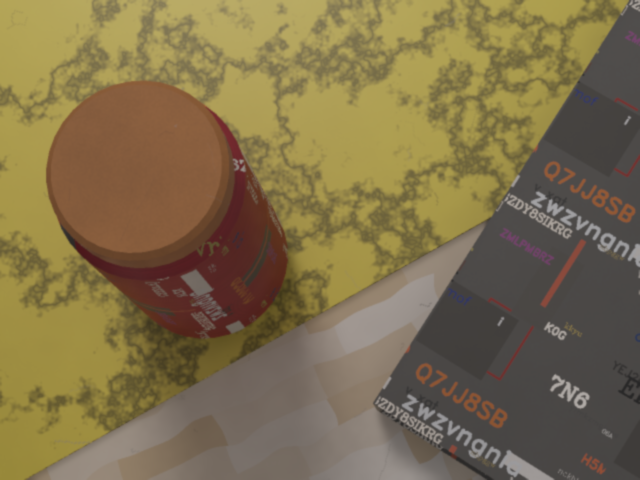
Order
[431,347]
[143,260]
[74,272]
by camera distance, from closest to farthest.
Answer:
[143,260] → [431,347] → [74,272]

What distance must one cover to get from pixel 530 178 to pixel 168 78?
148mm

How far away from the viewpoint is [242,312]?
2.107 feet

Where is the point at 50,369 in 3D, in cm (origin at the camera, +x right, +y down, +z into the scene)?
(-10.2, 4.9, 67.5)

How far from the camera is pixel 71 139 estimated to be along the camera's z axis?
54.9 cm

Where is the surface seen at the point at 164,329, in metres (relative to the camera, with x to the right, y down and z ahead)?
(-0.058, 0.034, 0.674)

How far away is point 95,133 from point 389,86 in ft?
0.555

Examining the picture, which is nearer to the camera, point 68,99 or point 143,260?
point 143,260

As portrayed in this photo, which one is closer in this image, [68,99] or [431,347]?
[431,347]

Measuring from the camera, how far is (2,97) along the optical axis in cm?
70.0

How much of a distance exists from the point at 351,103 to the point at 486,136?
53 millimetres

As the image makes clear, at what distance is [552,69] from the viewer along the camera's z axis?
0.680 meters

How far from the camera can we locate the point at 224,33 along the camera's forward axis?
697 mm

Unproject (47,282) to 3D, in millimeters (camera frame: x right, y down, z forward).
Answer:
(-104, 16, 682)

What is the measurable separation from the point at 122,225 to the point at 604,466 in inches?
7.82

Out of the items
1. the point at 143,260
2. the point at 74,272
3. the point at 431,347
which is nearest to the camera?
the point at 143,260

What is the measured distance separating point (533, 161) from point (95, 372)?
181mm

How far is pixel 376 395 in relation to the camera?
66.2 cm

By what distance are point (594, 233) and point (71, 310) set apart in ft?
0.650

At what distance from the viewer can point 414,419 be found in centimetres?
63.6

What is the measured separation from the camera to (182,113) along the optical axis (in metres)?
0.547

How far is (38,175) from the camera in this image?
2.270 ft
